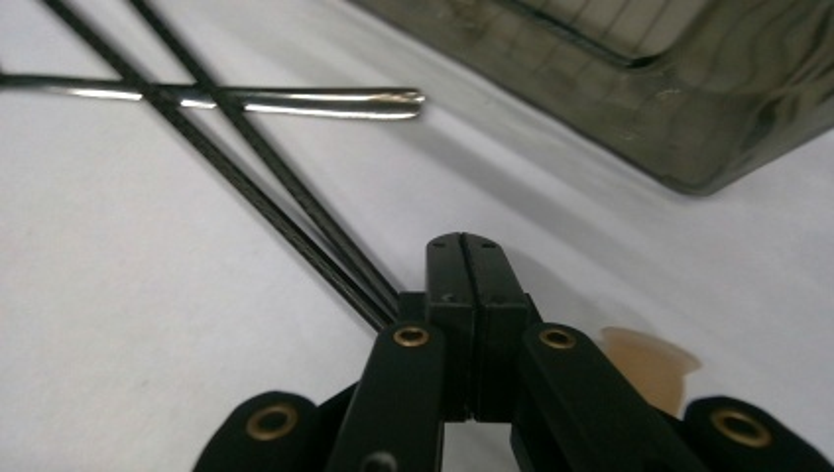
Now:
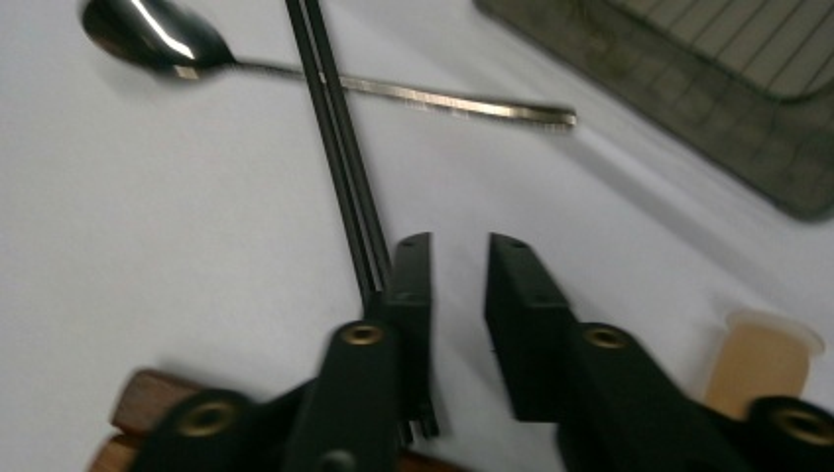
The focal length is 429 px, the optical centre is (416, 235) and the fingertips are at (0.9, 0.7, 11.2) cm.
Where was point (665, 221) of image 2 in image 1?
[536, 214]
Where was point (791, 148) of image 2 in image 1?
[662, 117]
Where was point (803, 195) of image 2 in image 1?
[687, 166]
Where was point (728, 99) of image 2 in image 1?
[591, 62]
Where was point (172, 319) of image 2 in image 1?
out of view
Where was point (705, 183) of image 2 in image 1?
[582, 161]
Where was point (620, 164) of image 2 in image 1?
[481, 149]
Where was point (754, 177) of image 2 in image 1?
[632, 152]
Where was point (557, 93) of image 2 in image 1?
[403, 70]
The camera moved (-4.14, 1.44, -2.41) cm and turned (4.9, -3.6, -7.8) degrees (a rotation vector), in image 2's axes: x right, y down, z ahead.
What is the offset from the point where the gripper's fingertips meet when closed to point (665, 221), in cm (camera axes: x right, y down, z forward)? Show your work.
In image 1: (536, 214)
Lens distortion: small
Without the rotation = (536, 214) rotated by (-4.9, 3.6, 7.8) degrees = (565, 269)
Disparity in x = 565 − 665 = -100 px
Pixels from centre = 565 − 416 = 149 px
Depth = (focal length × move right − pixels from centre × move ahead) ÷ disparity = (429 × (-4.14) − 149 × (-2.41)) ÷ (-100) = (-1776.06 − (-359.09)) ÷ (-100) = -1416.97 ÷ (-100) = 14.2 cm
Right of the camera = (x − centre x) × depth ÷ focal length = (665 − 416) × 14.2 ÷ 429 = 8.2 cm
Down from the camera = (y − centre y) × depth ÷ focal length = (221 − 235) × 14.2 ÷ 429 = -0.5 cm
Offset = (right, down, depth) − fingertips = (8.2, -0.5, 14.2) − (0.9, 0.7, 11.2) = (7.3, -1.2, 3.0) cm
Between the fingers? no
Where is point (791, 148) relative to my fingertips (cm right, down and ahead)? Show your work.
In image 1: (662, 117)
Lens distortion: small
Without the rotation = (662, 117) rotated by (-4.9, 3.6, 7.8) degrees = (706, 188)
Disparity in x = 706 − 791 = -85 px
Pixels from centre = 706 − 416 = 290 px
Depth = (focal length × move right − pixels from centre × move ahead) ÷ disparity = (429 × (-4.14) − 290 × (-2.41)) ÷ (-85) = (-1776.06 − (-698.9)) ÷ (-85) = -1077.16 ÷ (-85) = 12.7 cm
Right of the camera = (x − centre x) × depth ÷ focal length = (791 − 416) × 12.7 ÷ 429 = 11.1 cm
Down from the camera = (y − centre y) × depth ÷ focal length = (148 − 235) × 12.7 ÷ 429 = -2.6 cm
Offset = (right, down, depth) − fingertips = (11.1, -2.6, 12.7) − (0.9, 0.7, 11.2) = (10.2, -3.3, 1.5) cm
Between the fingers? no
